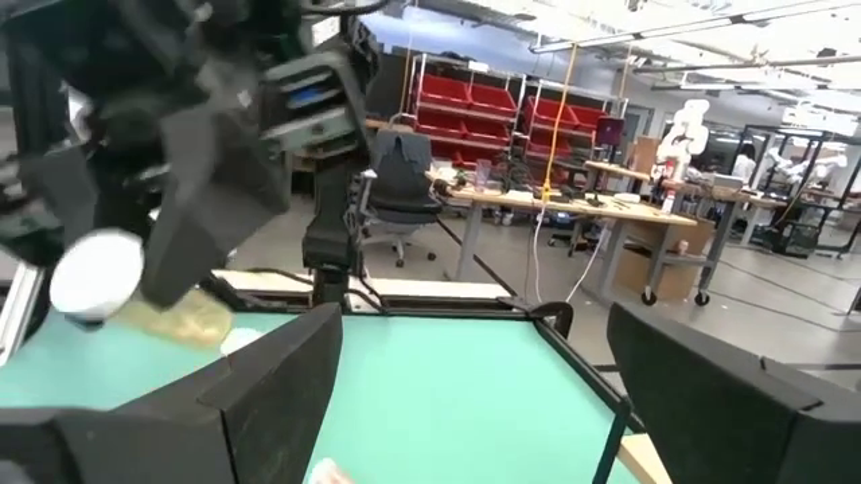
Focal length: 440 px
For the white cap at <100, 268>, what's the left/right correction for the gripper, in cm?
12.1 to the left
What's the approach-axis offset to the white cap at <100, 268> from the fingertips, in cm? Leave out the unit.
3.6
